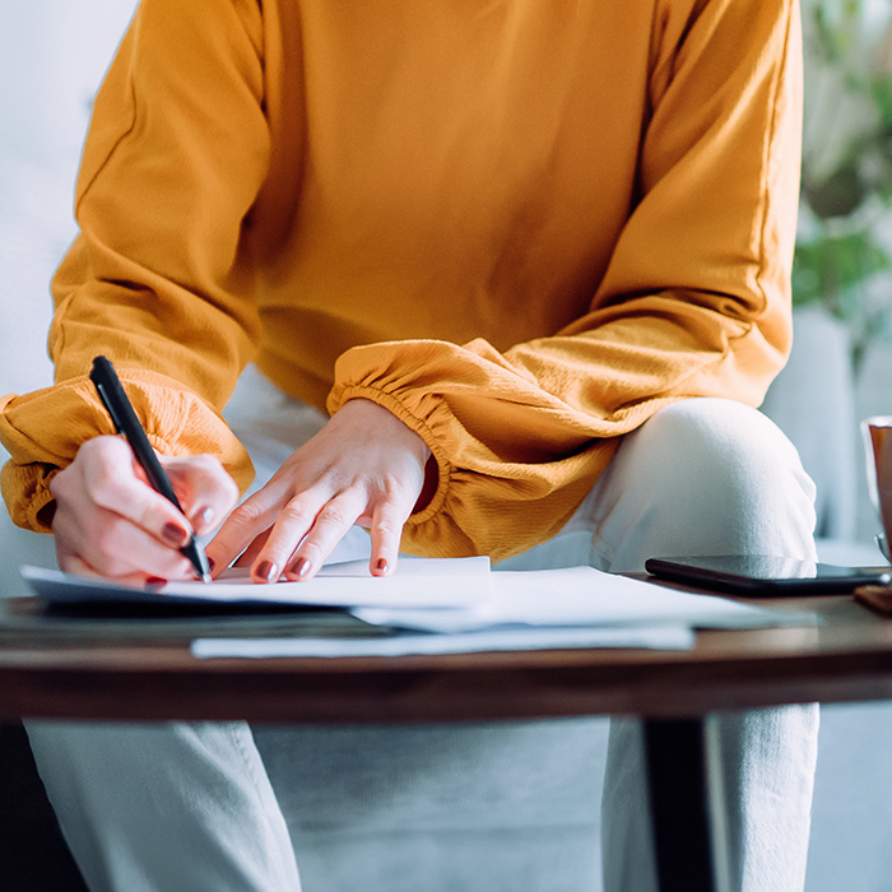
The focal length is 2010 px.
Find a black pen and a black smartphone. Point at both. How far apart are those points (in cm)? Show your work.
Black pen: at (142, 447), depth: about 103.0 cm
Black smartphone: at (767, 575), depth: about 102.6 cm
Offset in the image plane: about 32.7 cm
Depth offset = 103.0 - 102.6 = 0.4 cm
Total distance = sqrt(offset in the image plane^2 + depth offset^2) = sqrt(32.7^2 + 0.4^2) = 32.7 cm
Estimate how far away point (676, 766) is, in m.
0.888
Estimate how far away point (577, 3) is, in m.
1.544
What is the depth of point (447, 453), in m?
1.173
